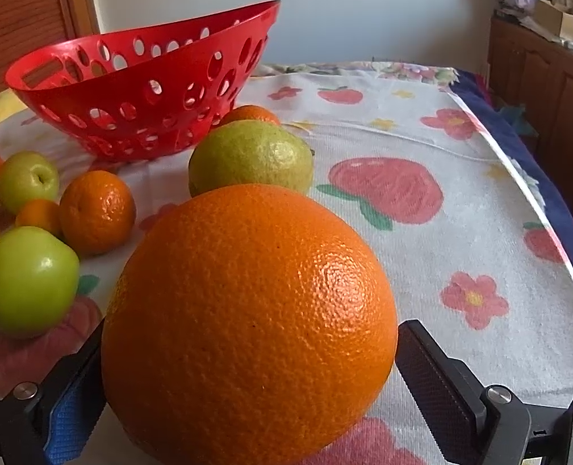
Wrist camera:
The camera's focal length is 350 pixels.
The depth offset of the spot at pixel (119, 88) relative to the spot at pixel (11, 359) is 4.7 cm.
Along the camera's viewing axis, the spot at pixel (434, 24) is 169.4 cm out.
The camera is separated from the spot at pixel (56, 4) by 88.2 cm.
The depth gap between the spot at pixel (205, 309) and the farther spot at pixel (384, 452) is 3.8 cm.
